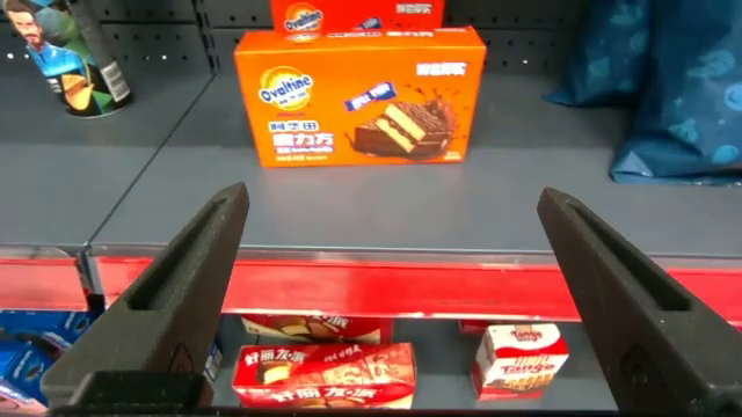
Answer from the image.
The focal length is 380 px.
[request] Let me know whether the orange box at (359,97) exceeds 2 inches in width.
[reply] yes
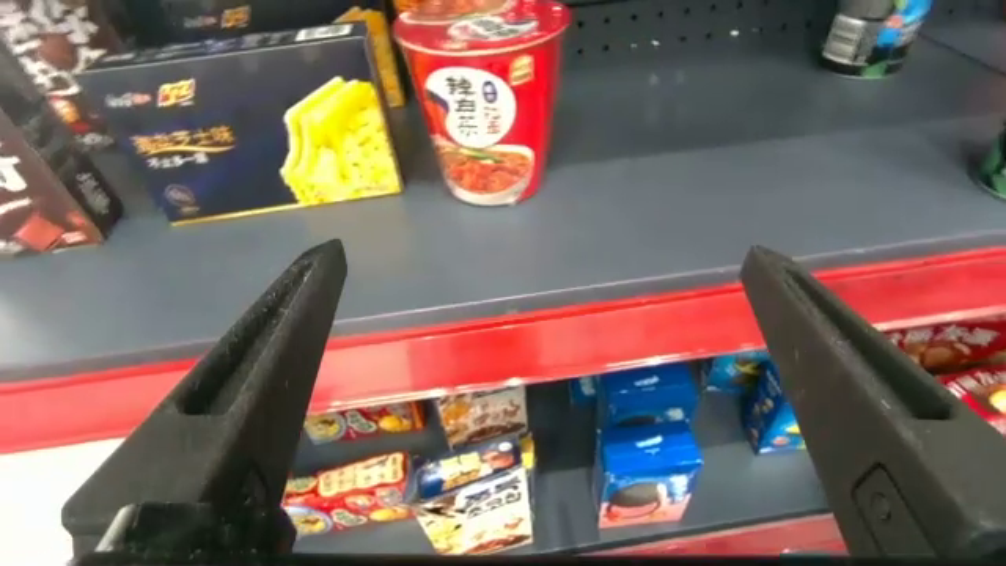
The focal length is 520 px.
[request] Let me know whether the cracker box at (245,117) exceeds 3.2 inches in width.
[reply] yes
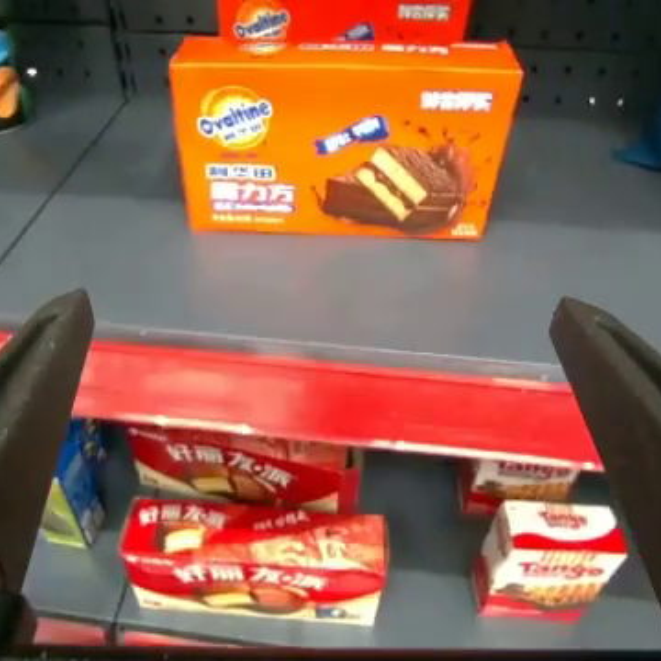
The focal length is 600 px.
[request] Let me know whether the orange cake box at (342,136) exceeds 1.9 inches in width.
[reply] yes
